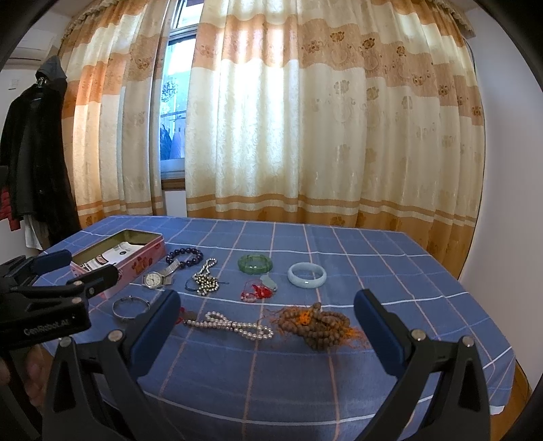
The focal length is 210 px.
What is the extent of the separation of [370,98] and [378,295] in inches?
38.19

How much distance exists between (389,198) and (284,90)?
786 millimetres

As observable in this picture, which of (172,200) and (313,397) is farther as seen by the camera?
(172,200)

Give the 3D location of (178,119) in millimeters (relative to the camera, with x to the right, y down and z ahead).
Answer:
(-534, -690, 1065)

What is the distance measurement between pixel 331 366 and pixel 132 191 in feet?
3.651

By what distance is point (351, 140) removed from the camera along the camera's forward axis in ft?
2.732

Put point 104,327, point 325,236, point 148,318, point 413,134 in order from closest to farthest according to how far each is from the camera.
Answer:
1. point 148,318
2. point 104,327
3. point 325,236
4. point 413,134

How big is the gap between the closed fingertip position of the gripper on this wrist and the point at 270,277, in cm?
25.5

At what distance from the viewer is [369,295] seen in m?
0.092

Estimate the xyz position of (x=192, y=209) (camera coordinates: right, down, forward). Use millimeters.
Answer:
(-361, -113, 994)

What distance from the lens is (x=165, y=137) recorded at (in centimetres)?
110.2

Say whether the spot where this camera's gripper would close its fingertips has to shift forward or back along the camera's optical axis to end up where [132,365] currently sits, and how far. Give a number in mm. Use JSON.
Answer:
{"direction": "back", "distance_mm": 76}

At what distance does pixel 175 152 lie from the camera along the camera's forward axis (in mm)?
1138

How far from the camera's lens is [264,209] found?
1032 millimetres

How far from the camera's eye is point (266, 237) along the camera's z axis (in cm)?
55.5

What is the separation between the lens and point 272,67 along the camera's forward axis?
77.7cm

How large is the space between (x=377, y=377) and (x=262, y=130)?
95.8cm

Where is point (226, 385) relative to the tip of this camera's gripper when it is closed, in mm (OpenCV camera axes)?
(-41, 124, 43)

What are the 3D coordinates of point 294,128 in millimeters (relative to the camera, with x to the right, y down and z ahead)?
(129, -455, 832)

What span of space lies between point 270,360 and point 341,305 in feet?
0.492

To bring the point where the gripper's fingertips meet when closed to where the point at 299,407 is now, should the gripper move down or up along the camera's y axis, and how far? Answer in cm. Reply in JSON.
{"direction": "down", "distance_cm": 13.6}

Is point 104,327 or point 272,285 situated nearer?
point 104,327

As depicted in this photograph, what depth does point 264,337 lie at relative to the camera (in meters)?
0.234

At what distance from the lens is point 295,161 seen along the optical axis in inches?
34.80

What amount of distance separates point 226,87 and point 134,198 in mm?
716

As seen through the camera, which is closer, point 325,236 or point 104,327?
point 104,327

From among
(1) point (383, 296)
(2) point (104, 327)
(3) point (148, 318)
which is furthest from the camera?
(1) point (383, 296)
